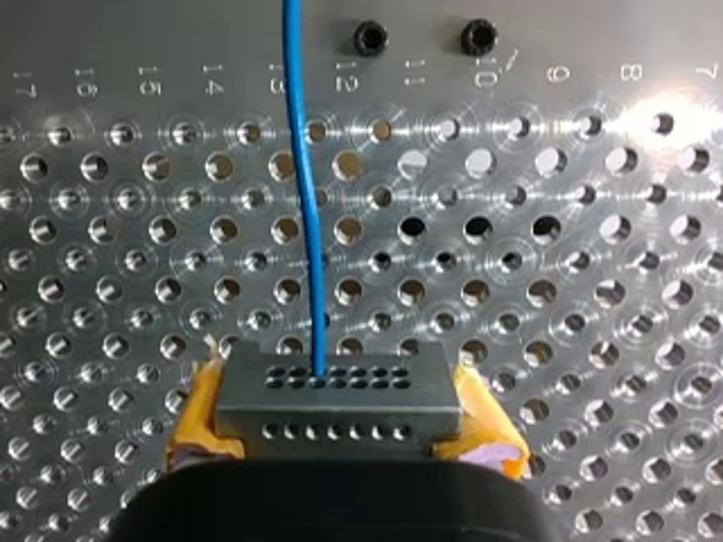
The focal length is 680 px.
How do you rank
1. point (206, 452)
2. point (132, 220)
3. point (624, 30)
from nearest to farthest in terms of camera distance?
point (206, 452) → point (624, 30) → point (132, 220)

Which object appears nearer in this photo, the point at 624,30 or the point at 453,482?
the point at 453,482

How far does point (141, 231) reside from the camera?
218 millimetres

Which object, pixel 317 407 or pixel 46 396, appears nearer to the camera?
pixel 317 407

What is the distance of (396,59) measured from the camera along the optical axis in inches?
7.90

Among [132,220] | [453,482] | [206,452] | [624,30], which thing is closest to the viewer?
[453,482]

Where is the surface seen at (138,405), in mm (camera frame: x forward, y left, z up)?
(233, 78, -47)

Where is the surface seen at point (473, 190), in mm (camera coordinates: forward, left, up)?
(209, -34, 24)

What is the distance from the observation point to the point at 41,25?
0.203 metres

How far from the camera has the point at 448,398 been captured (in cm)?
11.4

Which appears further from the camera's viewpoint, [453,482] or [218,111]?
[218,111]

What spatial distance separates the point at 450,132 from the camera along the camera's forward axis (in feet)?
0.675

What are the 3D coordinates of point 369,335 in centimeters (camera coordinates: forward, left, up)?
(22.2, -0.3, -2.1)

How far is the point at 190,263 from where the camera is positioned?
0.220 m

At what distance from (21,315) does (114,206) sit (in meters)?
0.052

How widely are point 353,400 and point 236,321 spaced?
0.117 meters

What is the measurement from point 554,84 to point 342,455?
5.28 inches

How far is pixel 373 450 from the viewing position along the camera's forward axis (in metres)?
0.114

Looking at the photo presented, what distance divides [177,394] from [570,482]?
13.7cm

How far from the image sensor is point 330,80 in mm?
203

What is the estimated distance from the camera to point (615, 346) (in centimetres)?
21.9

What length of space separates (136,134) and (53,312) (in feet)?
0.224

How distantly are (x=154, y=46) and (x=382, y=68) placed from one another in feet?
0.225
